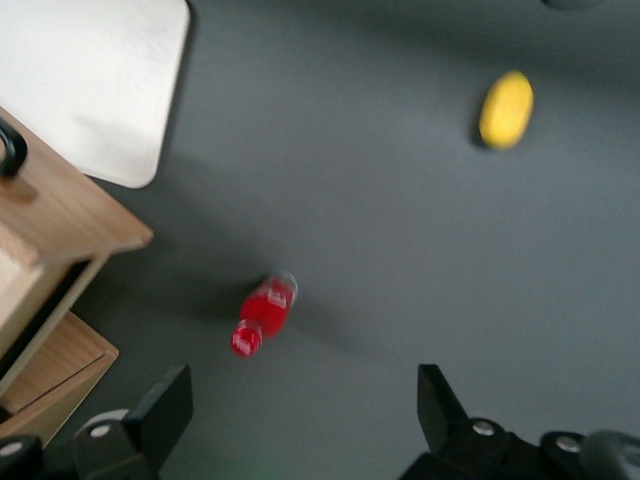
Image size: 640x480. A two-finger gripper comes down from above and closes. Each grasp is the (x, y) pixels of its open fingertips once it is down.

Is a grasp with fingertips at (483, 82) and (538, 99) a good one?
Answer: Yes

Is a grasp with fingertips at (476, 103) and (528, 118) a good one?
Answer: Yes

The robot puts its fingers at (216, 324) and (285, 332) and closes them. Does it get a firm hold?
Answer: Yes

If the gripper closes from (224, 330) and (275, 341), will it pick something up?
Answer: Yes

